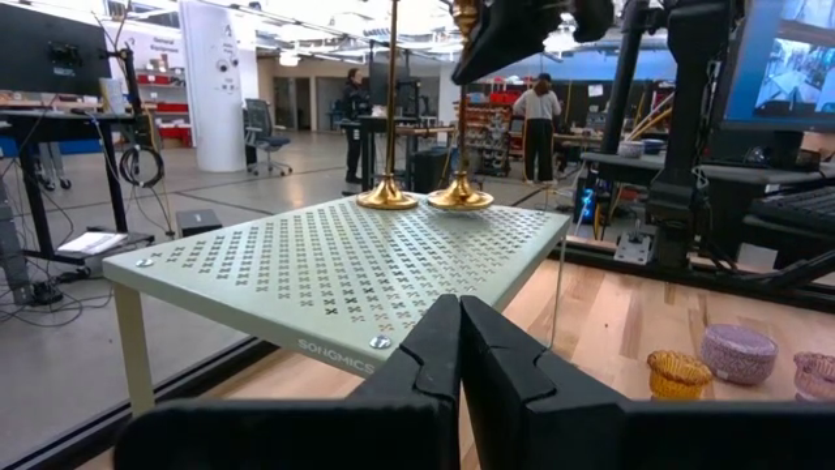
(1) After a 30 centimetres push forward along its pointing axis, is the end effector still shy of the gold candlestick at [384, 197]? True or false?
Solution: True.
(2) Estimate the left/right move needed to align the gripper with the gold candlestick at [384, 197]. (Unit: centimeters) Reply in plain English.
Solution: It comes to 5.8 centimetres left.
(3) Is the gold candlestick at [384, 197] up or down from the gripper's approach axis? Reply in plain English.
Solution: Move the gripper down.
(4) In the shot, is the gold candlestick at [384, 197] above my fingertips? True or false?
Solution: True.
